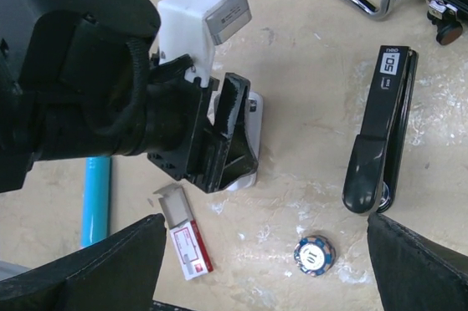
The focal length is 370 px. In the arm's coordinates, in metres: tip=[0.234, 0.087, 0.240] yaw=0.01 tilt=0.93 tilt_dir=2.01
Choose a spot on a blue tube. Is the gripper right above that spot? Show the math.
Blue tube: at (96, 196)
Going straight down, the gripper lands at: (364, 209)
Offset right in the picture ≈ -0.389 m
Offset up in the picture ≈ 0.000 m
Picture right, in the arm's axes = (cos(yaw), sin(yaw)) = (cos(0.01), sin(0.01)) = (1.000, 0.010)
Picture up, in the arm's axes = (-sin(yaw), cos(yaw)) = (-0.010, 1.000)
Move = offset right * picture right + offset up * picture up = -0.389 * (1.000, 0.010) + 0.000 * (-0.010, 1.000) = (-0.389, -0.004) m
New position = tip + move = (0.234, 0.087) + (-0.389, -0.004) = (-0.155, 0.083) m
Distance to move = sqrt((-0.389)^2 + (-0.004)^2) = 0.389 m
Lined up (within 0.02 m)? 0.389 >= 0.02, so no
